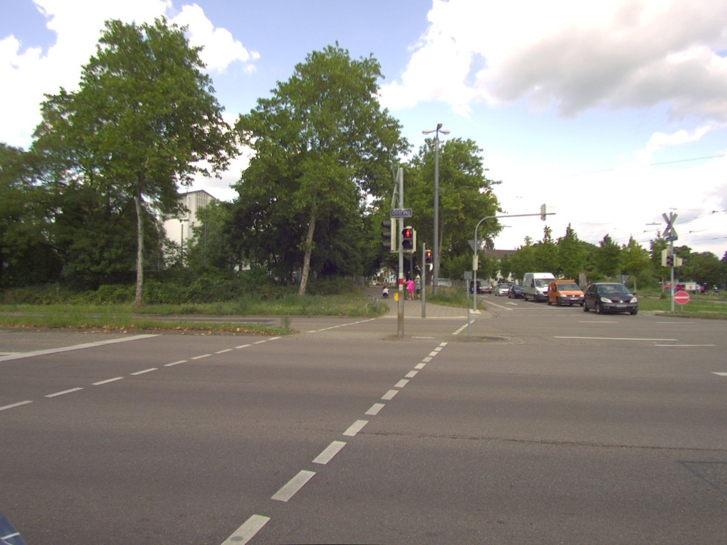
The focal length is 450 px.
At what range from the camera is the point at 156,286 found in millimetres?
26345

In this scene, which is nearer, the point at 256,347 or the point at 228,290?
the point at 256,347

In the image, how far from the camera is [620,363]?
8373 millimetres

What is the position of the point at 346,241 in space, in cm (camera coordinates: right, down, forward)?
(-166, -271, 4126)

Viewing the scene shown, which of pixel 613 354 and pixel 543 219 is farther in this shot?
pixel 543 219

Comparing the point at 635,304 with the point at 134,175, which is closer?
the point at 134,175

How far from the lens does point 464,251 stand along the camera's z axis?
2860 inches

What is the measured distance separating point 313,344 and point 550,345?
5.43 meters

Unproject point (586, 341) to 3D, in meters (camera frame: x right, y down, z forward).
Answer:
(5.45, 1.64, 11.55)

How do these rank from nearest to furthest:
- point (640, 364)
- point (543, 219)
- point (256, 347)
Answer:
point (640, 364)
point (256, 347)
point (543, 219)

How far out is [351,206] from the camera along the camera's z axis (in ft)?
82.4

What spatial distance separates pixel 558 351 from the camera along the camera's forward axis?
9728mm

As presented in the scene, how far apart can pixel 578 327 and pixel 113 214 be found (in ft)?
92.9

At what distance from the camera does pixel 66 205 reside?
89.5ft

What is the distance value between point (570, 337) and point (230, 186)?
1114 inches

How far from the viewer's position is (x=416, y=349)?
9931mm

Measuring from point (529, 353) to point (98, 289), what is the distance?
28587mm

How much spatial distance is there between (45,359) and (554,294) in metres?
32.9

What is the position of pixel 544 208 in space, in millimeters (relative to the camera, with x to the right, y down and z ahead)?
(9935, -3465, 25818)

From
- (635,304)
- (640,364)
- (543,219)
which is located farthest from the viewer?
(543,219)

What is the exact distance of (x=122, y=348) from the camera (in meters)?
9.43

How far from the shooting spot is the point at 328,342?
1067 centimetres

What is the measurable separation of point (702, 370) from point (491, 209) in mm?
28590
